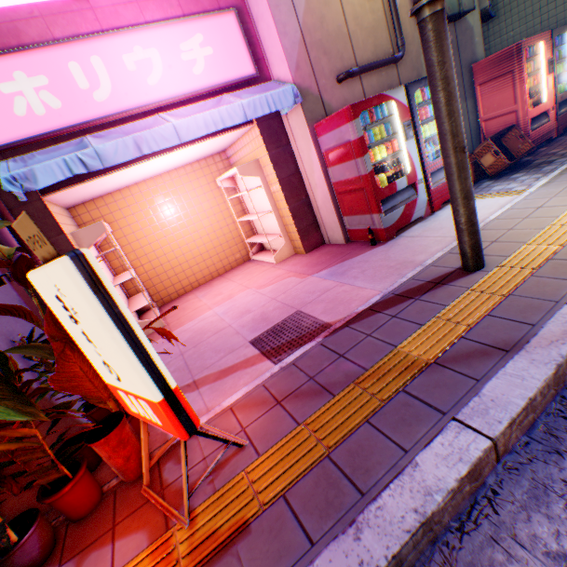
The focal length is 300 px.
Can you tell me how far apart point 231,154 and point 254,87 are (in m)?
1.95

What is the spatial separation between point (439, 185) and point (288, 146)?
2.76 metres

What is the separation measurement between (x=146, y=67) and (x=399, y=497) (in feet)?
17.8

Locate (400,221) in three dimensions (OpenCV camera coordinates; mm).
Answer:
(1910, -1019, 4871)

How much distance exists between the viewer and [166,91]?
4.25m

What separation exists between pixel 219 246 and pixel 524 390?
20.3 ft

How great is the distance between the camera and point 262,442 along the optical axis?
2152 millimetres

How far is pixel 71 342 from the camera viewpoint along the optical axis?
198 centimetres

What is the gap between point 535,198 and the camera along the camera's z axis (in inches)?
165

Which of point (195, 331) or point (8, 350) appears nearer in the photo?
point (8, 350)

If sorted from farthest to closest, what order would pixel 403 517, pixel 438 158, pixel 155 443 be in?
1. pixel 438 158
2. pixel 155 443
3. pixel 403 517

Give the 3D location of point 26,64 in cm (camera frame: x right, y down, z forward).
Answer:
(-306, -261, 354)

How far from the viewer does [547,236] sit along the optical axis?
3167 mm

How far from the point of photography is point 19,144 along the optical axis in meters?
3.61

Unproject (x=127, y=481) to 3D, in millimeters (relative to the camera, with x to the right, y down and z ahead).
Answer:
(-1216, 1540, 2301)

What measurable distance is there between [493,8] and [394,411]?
10.4 m

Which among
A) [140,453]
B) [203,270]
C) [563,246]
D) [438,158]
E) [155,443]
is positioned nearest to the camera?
[140,453]

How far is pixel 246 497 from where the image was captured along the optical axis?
182 centimetres

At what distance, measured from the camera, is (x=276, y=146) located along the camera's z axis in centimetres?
537

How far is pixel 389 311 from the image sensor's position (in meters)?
3.05

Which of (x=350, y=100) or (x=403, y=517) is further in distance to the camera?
(x=350, y=100)

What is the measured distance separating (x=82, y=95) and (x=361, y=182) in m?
3.97
